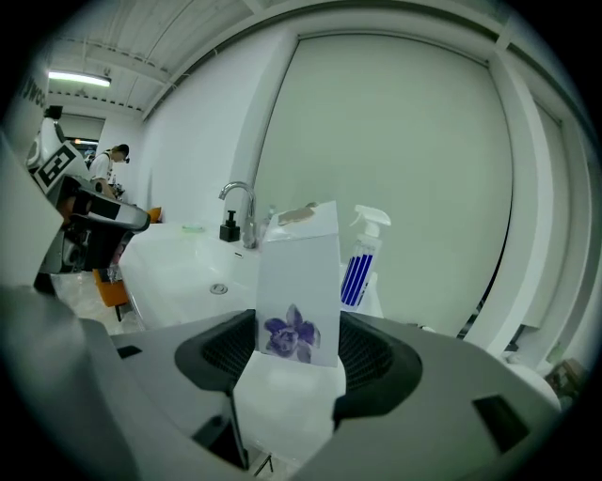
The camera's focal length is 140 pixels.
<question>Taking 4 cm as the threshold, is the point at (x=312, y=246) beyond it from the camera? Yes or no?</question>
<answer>yes</answer>
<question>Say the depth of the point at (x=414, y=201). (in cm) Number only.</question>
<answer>53.2</answer>
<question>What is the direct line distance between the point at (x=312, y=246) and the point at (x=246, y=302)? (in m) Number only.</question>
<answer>0.449</answer>
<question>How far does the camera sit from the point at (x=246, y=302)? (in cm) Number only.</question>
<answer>45.3</answer>
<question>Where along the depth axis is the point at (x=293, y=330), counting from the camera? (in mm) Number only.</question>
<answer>84</answer>
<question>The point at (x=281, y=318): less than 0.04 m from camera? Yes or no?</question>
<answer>no</answer>
